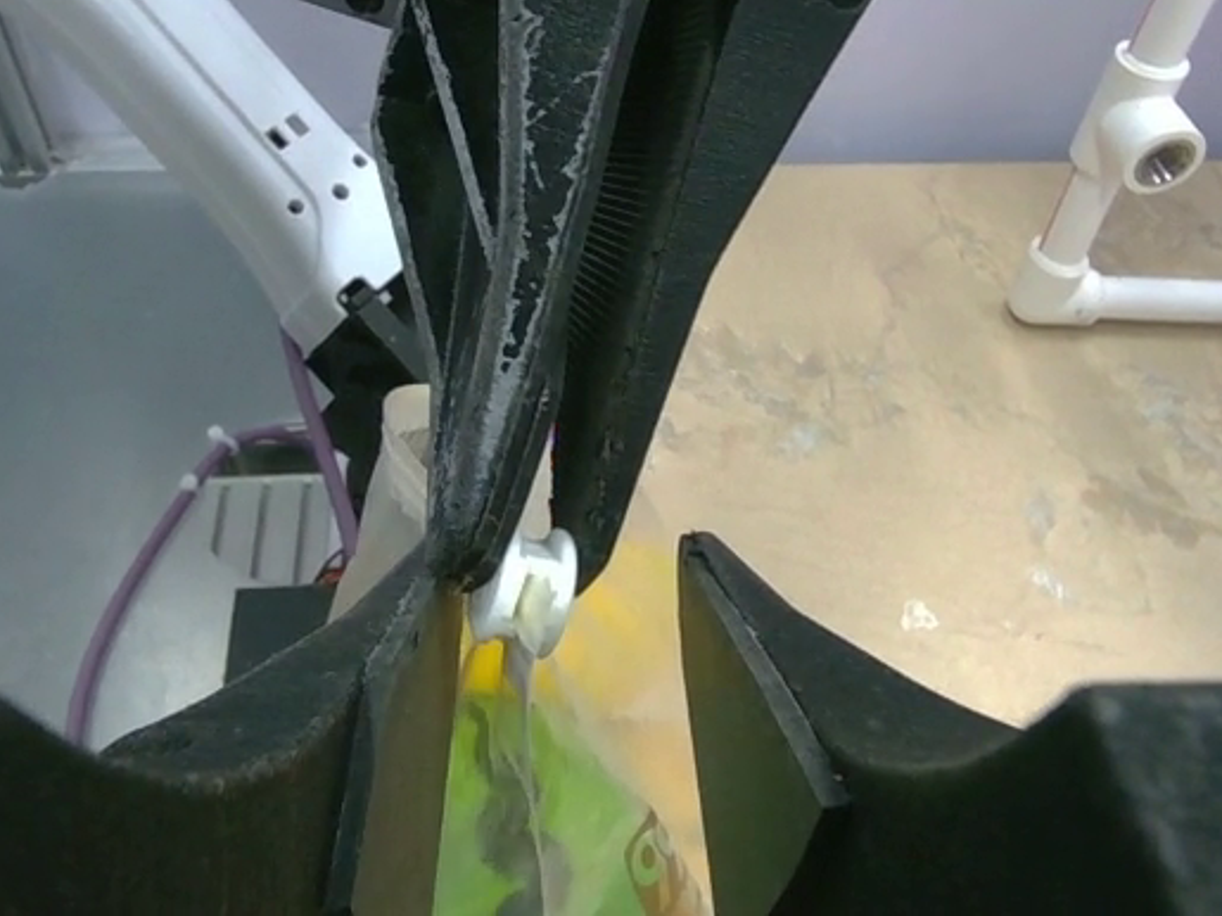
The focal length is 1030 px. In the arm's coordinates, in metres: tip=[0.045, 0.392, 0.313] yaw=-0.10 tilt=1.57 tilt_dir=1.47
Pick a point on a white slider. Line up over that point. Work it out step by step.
White slider: pixel (525, 587)
Where the gripper would land: (570, 542)
Offset right in the picture ≈ -0.006 m
Offset up in the picture ≈ -0.020 m
Picture right, in the arm's axes = (cos(yaw), sin(yaw)) = (cos(-0.10), sin(-0.10)) = (0.995, -0.100)
Picture up, in the arm's axes = (-sin(yaw), cos(yaw)) = (0.100, 0.995)
Move = offset right × picture right + offset up × picture up = -0.006 × (0.995, -0.100) + (-0.020) × (0.100, 0.995) = (-0.008, -0.019) m
Goal = tip + move = (0.045, 0.392) + (-0.008, -0.019) = (0.037, 0.373) m
Distance to move = √((-0.008)² + (-0.019)²) = 0.021 m
Lined up to begin with (within 0.02 m)? 0.021 ≥ 0.02, so no
